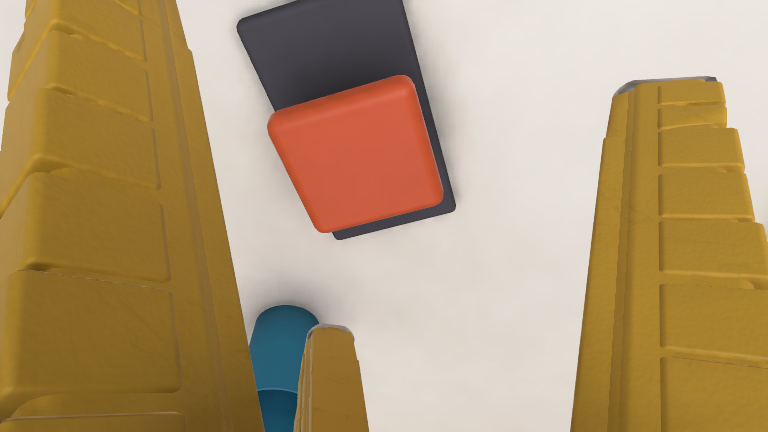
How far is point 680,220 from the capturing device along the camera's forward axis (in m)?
0.083

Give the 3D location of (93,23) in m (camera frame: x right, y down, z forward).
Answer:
(-0.042, -0.028, 0.074)

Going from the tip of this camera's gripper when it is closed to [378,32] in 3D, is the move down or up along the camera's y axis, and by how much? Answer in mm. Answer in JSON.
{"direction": "up", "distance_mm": 98}

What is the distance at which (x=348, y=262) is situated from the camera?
1.442 feet

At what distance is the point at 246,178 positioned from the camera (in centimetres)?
38.3

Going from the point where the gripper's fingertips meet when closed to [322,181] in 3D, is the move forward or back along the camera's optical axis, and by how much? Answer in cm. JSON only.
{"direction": "forward", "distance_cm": 18.3}

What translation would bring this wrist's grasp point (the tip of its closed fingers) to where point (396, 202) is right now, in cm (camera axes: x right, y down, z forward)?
(1.1, 0.3, 19.5)

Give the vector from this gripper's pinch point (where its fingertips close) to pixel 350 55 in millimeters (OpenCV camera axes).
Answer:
(-18, -87, 183)

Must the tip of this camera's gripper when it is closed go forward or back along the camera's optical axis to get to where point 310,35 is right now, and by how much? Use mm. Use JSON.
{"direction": "forward", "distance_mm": 174}

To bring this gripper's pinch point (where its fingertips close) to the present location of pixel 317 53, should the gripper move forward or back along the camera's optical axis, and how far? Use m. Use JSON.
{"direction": "forward", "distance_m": 0.181}

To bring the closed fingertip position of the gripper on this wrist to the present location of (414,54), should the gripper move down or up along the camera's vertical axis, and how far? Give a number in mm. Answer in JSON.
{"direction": "up", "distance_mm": 89}

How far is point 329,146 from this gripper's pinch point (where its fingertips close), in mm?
173

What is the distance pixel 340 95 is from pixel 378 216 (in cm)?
8.4

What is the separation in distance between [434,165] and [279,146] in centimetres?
9.4

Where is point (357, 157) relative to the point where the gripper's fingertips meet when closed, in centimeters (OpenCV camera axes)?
(-1.3, -2.3, 17.4)

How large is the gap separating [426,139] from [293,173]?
0.083 m

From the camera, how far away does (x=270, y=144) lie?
36.6cm

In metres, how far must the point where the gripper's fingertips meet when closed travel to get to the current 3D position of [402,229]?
0.285

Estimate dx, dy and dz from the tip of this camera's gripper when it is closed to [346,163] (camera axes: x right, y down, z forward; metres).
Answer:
(-0.020, -0.020, 0.176)

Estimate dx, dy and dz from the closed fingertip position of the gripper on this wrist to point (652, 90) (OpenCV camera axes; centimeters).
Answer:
(6.1, -1.6, -2.2)
